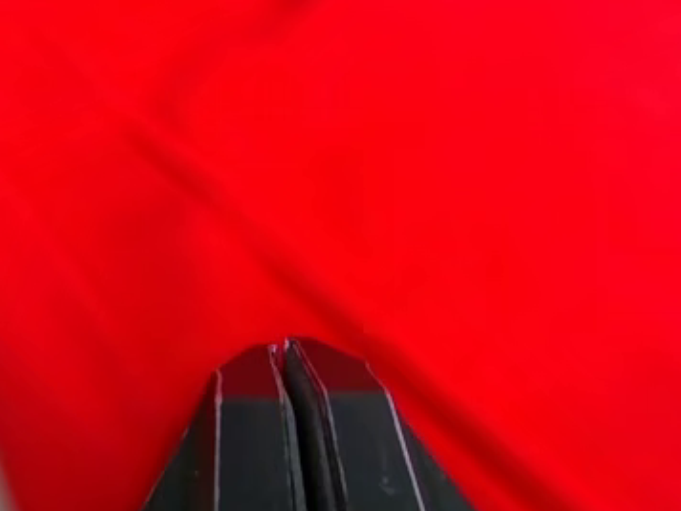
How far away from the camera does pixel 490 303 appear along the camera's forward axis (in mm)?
113

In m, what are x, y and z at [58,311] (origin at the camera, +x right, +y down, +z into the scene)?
(-0.037, 0.007, 0.095)

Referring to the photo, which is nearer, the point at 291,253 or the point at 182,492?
the point at 182,492

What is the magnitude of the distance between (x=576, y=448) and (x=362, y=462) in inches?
1.71

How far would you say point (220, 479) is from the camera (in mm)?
63

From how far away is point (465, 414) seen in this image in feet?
0.323

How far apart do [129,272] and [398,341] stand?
0.038 meters

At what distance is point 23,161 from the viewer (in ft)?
0.360

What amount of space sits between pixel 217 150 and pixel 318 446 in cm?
6.4

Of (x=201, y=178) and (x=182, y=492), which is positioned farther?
(x=201, y=178)

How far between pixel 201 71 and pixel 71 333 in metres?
0.059

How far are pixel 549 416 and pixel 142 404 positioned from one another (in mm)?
53

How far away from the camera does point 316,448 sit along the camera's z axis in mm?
68

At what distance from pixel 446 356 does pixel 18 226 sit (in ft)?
0.205

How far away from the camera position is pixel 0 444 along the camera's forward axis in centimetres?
8.4

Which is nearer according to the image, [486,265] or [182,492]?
[182,492]

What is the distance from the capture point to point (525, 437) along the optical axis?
0.322 feet

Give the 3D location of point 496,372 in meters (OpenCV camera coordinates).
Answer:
(0.021, 0.016, 0.104)

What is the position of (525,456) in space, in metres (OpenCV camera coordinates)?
(0.023, 0.025, 0.096)

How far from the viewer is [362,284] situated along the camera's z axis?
109 mm

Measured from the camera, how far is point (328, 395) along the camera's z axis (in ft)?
0.240
